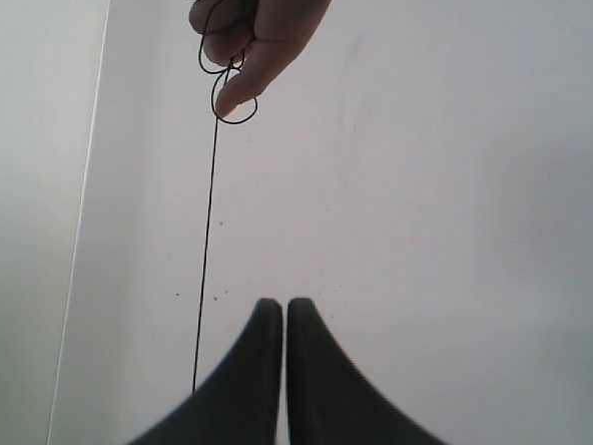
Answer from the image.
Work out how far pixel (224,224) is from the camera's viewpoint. Around 88.5 cm.
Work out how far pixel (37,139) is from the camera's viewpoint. Around 101.9 cm.
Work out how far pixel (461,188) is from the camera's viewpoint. Around 68.0 cm.
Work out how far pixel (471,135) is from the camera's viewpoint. Around 68.7 cm.
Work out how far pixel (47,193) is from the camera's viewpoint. Around 104.1 cm.
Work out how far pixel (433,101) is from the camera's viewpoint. Around 72.4 cm.
